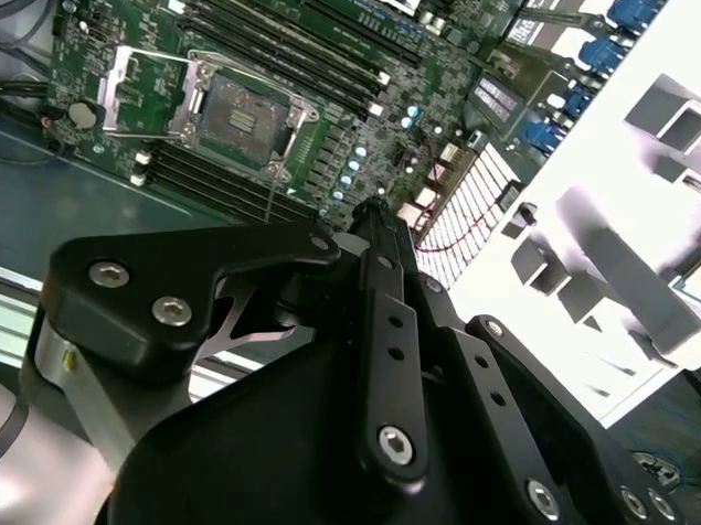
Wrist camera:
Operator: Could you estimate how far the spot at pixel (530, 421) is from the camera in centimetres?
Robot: I'd say 10.3 centimeters.
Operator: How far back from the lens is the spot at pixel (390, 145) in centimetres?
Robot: About 34.3 centimeters.
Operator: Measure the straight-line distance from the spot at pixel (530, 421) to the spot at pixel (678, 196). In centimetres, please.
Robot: Approximately 37.0 centimeters.
